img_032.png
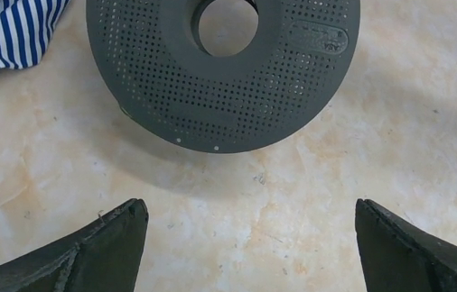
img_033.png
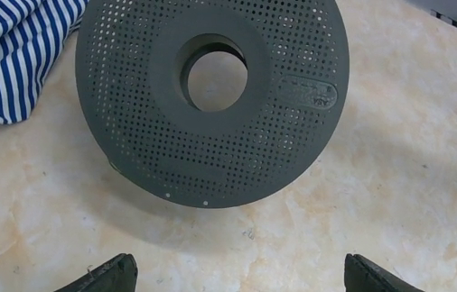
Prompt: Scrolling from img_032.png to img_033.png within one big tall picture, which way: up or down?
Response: up

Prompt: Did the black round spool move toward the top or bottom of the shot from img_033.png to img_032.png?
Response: top

